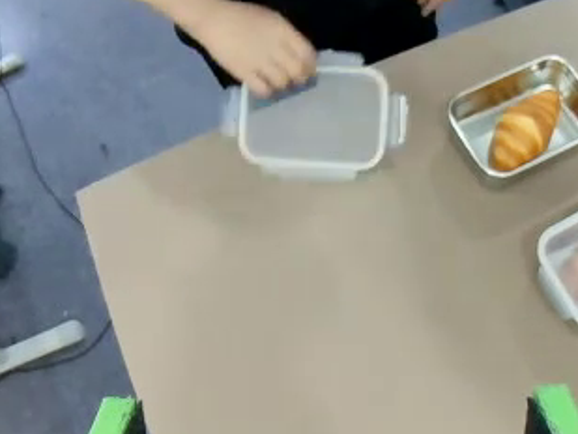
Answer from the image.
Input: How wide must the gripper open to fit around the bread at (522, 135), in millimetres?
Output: 66 millimetres
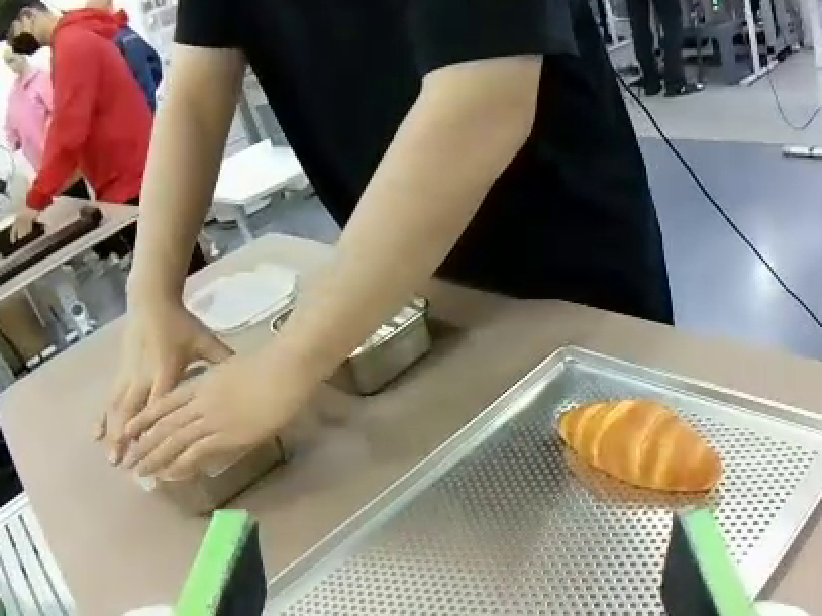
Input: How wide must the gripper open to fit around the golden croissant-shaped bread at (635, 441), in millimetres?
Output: 62 millimetres
